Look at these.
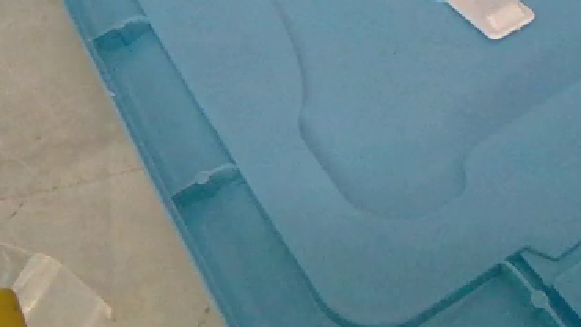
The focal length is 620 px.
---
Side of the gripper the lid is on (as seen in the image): right
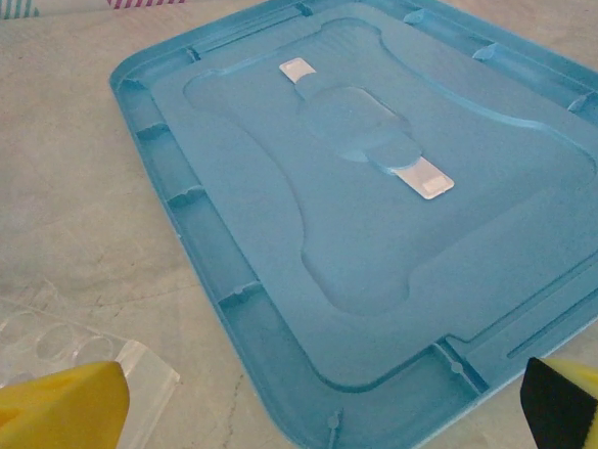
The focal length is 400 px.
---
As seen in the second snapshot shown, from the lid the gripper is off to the left.
